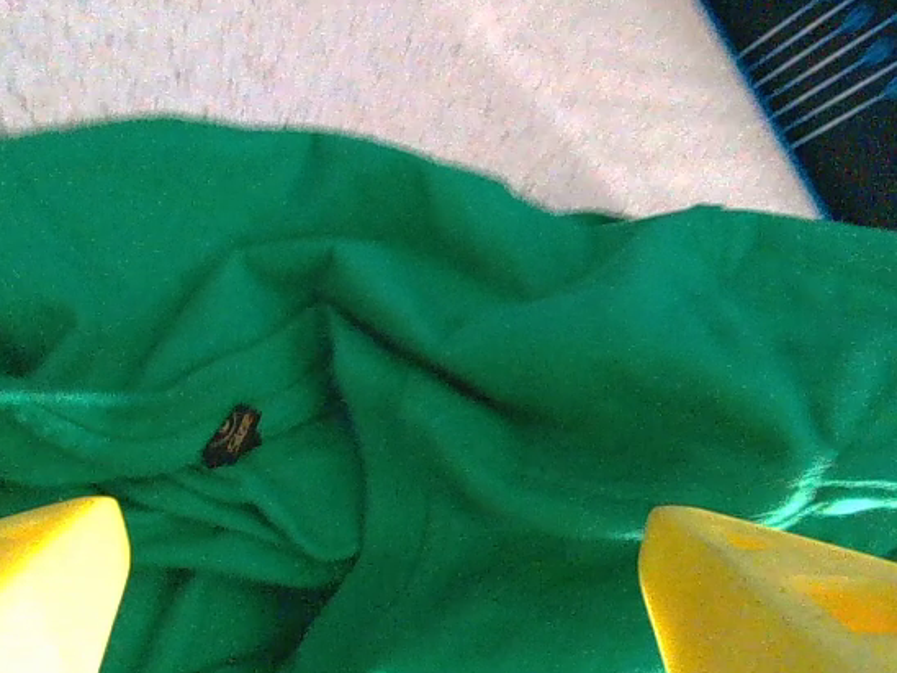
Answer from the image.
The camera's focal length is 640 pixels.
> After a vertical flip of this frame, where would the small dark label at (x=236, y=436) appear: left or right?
left
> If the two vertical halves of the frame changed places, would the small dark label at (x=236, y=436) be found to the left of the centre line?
no
